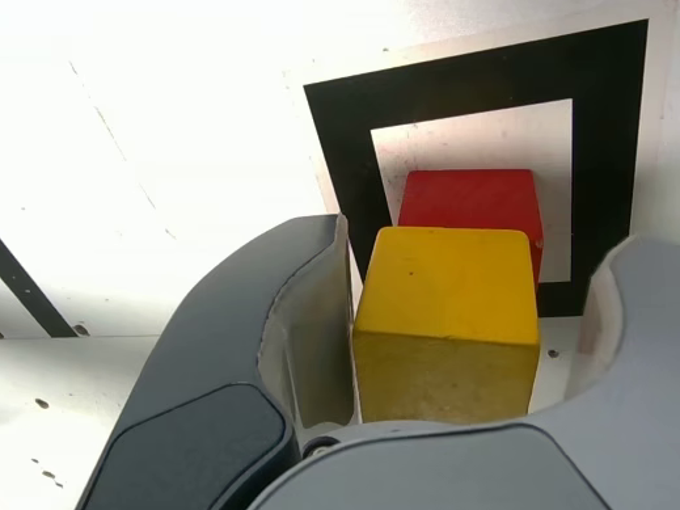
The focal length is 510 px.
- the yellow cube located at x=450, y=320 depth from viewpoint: 11.2 cm
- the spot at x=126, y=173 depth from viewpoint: 20.2 cm
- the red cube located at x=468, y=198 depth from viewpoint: 15.6 cm
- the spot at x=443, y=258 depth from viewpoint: 12.8 cm
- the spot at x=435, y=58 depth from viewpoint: 15.1 cm
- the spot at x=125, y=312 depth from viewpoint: 25.8 cm
